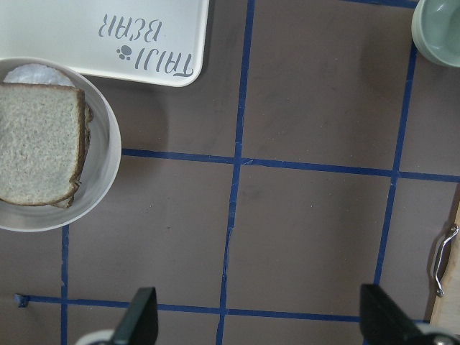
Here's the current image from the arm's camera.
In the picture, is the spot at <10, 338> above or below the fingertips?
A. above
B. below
B. below
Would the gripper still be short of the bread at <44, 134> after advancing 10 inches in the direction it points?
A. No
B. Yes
A. No
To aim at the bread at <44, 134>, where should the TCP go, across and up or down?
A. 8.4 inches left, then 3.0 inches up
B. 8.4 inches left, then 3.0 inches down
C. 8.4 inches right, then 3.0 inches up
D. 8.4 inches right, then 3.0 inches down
A. 8.4 inches left, then 3.0 inches up
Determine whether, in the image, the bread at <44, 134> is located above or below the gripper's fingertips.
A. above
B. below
A. above
